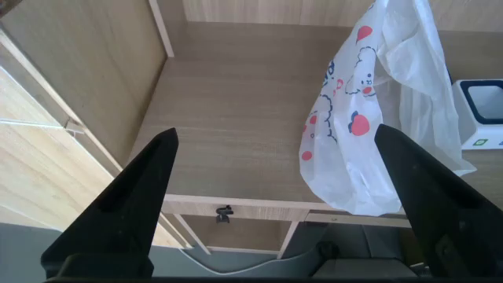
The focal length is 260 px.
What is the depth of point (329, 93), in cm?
39.3
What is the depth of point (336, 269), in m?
1.007
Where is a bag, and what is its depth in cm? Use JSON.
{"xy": [391, 90], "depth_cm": 51.0}
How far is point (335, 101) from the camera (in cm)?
37.1
